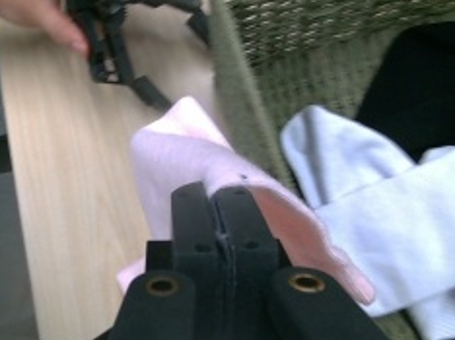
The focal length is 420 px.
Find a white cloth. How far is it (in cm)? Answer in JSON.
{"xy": [419, 224], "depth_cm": 27.7}
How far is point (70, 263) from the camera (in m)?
0.343
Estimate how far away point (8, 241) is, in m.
0.437
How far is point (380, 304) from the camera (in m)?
0.282
